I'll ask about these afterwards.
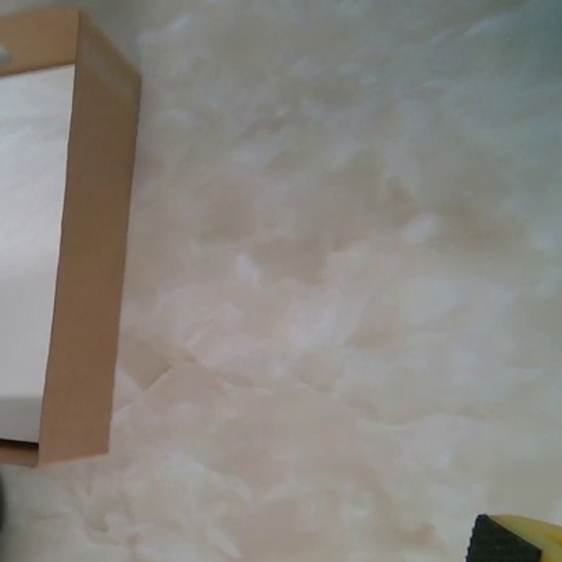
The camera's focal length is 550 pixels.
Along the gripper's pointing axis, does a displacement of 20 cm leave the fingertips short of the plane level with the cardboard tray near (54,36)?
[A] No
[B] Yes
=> B
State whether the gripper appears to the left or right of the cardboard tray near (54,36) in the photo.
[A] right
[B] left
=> A
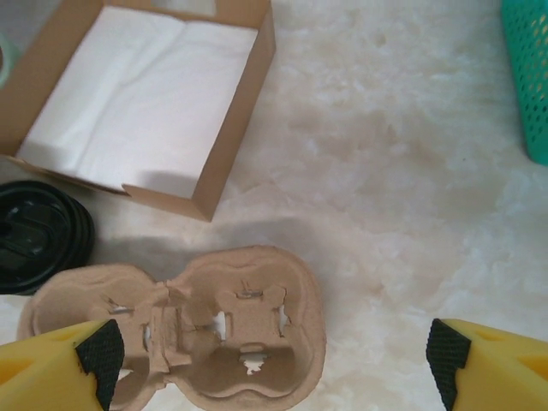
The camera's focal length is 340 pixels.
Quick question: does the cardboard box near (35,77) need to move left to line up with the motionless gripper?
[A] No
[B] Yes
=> A
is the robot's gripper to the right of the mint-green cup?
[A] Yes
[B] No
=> A
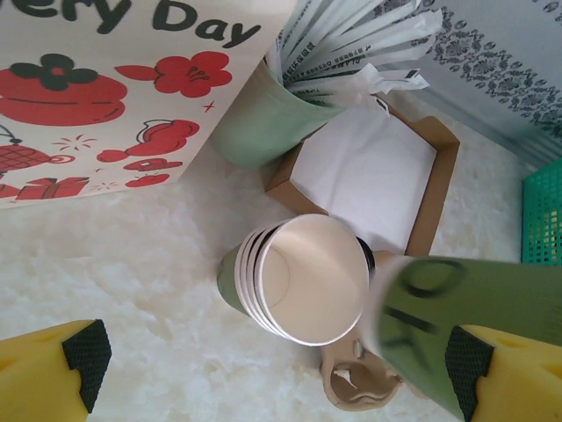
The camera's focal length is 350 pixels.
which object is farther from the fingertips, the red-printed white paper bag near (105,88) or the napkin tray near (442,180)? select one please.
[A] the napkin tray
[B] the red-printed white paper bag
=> A
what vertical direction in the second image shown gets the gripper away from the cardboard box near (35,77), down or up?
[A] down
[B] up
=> A
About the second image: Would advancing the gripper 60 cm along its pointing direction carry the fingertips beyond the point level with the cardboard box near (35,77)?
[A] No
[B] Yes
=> B
